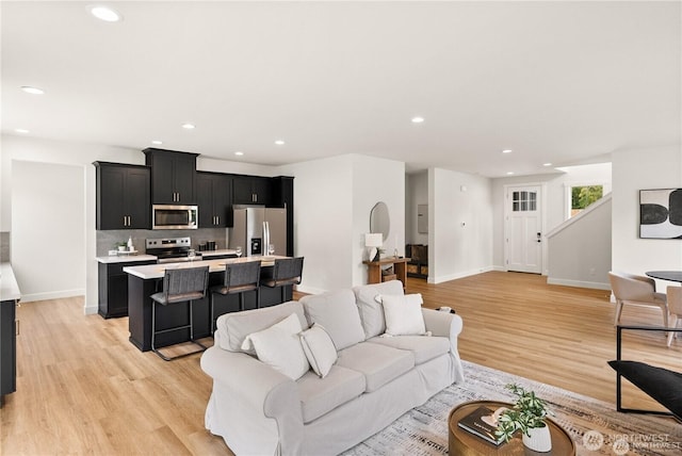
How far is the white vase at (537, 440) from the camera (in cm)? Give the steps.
Endpoints: (522, 438), (551, 438)
Actual size ≈ 14.3 cm
Apparent size = 551 − 522 = 29 px
Focal length ≈ 360 px
Depth = focal length × actual size / apparent size = 360 × 14.3 / 29 = 177.5 cm
